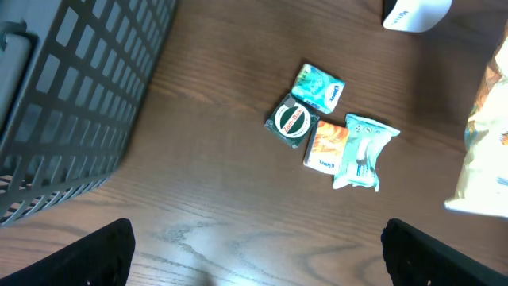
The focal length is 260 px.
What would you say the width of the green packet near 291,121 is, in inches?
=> It's about 2.5 inches across.
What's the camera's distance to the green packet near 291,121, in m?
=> Estimated at 0.402 metres.
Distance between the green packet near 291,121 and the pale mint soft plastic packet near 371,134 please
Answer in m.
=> About 0.125 metres apart.
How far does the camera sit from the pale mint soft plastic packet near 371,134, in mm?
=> It's roughly 400 millimetres from the lens.
